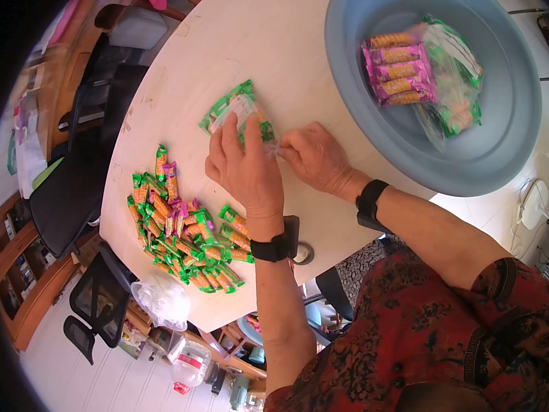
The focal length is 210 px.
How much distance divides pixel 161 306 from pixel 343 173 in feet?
2.034

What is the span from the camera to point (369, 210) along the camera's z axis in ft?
0.874

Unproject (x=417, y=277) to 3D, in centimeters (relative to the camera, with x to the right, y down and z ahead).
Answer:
(21.2, 10.7, 24.9)

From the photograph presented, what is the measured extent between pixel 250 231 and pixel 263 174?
89 millimetres

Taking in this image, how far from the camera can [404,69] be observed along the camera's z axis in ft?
0.654

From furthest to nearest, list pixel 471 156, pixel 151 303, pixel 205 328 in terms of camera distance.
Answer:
1. pixel 205 328
2. pixel 151 303
3. pixel 471 156

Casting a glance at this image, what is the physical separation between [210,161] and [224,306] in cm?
49.7

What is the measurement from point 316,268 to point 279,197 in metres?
0.223

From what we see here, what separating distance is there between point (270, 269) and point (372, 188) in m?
0.185

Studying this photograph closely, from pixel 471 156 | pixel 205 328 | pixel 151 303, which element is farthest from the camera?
pixel 205 328

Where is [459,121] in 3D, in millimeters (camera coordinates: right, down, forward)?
(270, -136, 206)

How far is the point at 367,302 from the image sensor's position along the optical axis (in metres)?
0.301

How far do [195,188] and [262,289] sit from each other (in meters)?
0.251

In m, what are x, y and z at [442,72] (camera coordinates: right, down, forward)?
(0.227, -0.200, 0.181)

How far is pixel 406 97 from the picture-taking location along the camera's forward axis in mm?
229

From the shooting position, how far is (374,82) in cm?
24.0

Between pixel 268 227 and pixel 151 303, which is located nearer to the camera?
pixel 268 227

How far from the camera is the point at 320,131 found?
11.64 inches

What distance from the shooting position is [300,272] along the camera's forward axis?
440 millimetres

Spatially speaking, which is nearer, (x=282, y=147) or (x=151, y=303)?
(x=282, y=147)

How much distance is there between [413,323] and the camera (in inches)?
6.02

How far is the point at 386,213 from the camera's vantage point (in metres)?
0.246
